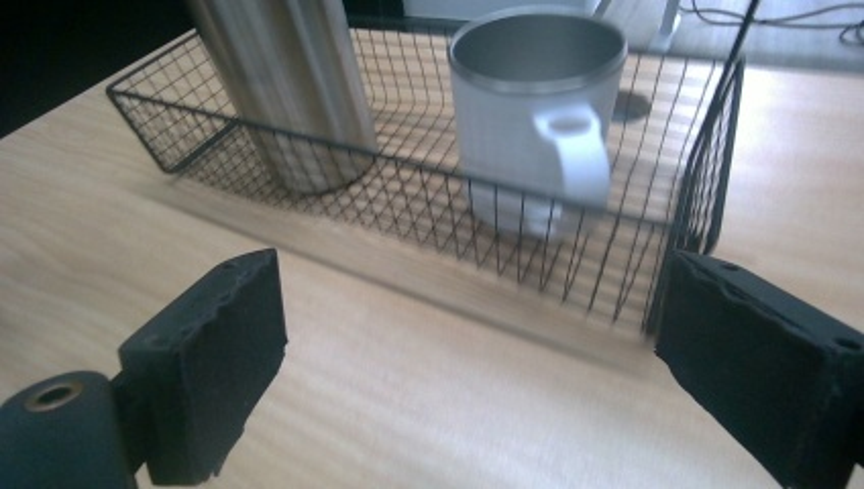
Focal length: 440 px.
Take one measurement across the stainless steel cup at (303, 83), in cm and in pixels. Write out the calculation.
Actual size ≈ 8.1 cm
Opposite edges: (232, 102), (357, 69)
Size in the image = √((357 − 232)² + (102 − 69)²) = 129 px
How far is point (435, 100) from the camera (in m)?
0.390
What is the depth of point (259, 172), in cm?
35.1
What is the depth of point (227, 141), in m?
0.386
